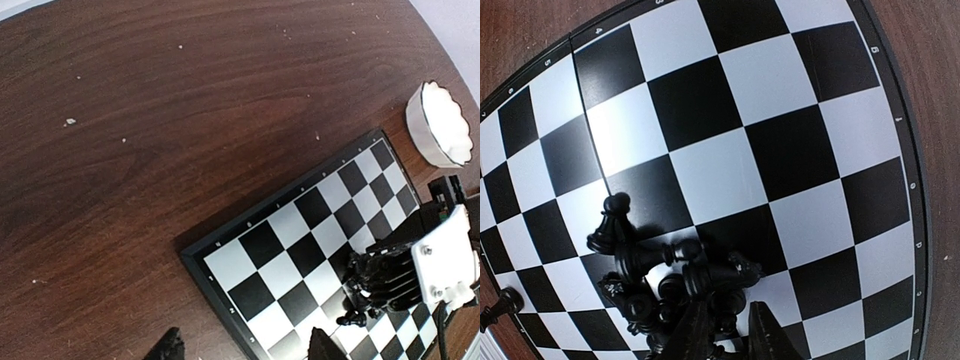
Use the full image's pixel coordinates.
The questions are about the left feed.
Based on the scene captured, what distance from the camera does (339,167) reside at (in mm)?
293

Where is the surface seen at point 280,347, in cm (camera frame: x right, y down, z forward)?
(3.4, 14.4, 22.3)

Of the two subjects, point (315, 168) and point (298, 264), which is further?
point (315, 168)

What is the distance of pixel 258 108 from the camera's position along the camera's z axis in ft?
0.982

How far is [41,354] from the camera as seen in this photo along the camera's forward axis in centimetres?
17.3

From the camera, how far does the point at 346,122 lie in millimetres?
337

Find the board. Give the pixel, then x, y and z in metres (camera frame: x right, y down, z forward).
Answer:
[279, 259], at (0.034, 0.068, 0.245)

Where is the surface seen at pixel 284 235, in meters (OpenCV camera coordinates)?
(0.039, 0.048, 0.252)

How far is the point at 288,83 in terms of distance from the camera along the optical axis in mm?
323

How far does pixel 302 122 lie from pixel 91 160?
0.711 ft

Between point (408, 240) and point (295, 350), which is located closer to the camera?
point (408, 240)

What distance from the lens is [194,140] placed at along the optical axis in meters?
0.267

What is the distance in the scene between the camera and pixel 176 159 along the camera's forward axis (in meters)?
0.257

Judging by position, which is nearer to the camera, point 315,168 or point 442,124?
point 315,168

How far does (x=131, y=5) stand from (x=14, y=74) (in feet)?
0.498

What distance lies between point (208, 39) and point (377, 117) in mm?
237

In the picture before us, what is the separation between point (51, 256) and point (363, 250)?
289 mm

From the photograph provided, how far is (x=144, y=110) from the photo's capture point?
0.259 meters
